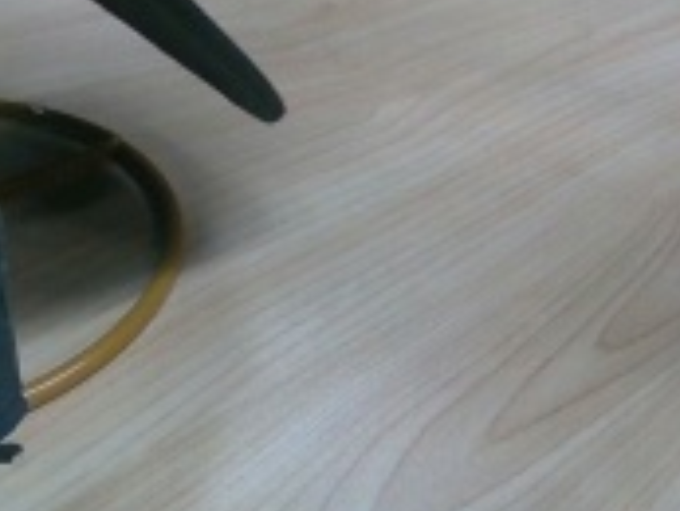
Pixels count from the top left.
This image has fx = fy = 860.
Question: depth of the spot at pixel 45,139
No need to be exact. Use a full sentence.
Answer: The spot at pixel 45,139 lies at roughly 288 millimetres from the camera.

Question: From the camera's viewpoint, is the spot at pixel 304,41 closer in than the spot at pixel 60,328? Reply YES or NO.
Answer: NO.

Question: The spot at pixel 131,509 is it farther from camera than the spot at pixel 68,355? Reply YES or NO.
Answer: NO.

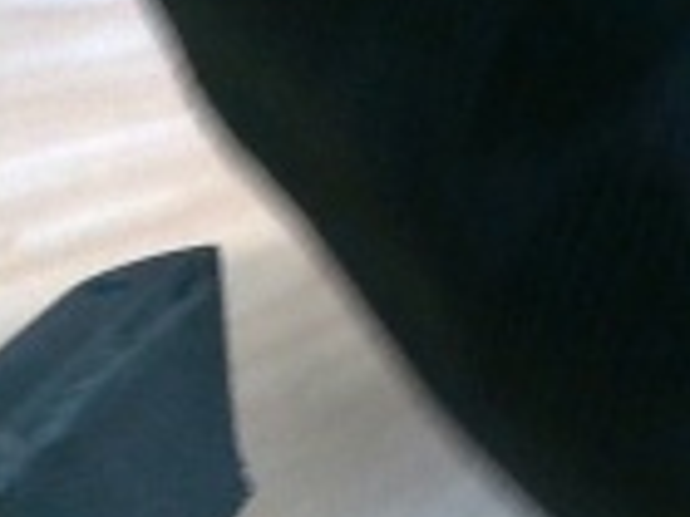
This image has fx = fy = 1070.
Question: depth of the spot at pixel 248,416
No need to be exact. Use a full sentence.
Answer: The spot at pixel 248,416 lies at roughly 284 millimetres from the camera.

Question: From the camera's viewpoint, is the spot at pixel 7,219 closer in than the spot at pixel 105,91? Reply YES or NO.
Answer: YES.

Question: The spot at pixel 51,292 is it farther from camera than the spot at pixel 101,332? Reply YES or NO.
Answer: YES.

